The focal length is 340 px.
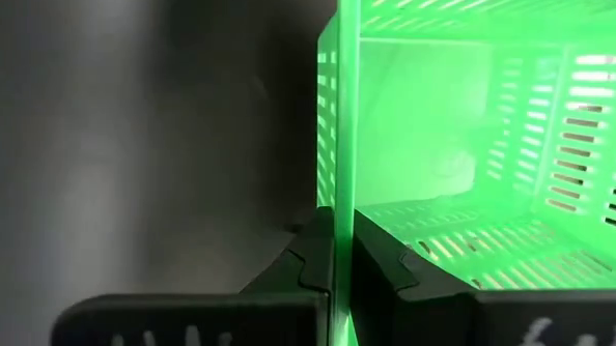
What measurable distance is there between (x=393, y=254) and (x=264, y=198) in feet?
0.745

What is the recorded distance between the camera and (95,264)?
0.268 meters

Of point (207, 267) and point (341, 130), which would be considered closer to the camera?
point (341, 130)

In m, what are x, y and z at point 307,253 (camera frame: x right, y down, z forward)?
(0.000, 0.017, 0.074)

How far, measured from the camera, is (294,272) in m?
0.066

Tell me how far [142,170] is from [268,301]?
25.9cm

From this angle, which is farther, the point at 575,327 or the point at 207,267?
the point at 207,267

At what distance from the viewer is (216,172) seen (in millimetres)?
276

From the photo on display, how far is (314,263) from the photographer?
0.069 m

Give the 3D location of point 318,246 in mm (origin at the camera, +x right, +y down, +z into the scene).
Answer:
(2, 17, 78)

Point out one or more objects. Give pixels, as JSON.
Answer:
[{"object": "green basket", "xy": [469, 139]}]

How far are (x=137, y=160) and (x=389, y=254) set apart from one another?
9.36 inches

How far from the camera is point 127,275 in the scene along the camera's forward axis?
0.905ft

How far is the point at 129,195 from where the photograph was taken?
26.3cm

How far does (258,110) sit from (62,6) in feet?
0.480

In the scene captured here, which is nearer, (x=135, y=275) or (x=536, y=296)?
(x=536, y=296)

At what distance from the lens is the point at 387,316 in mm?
65

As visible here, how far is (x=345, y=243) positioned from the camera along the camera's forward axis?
0.088 m
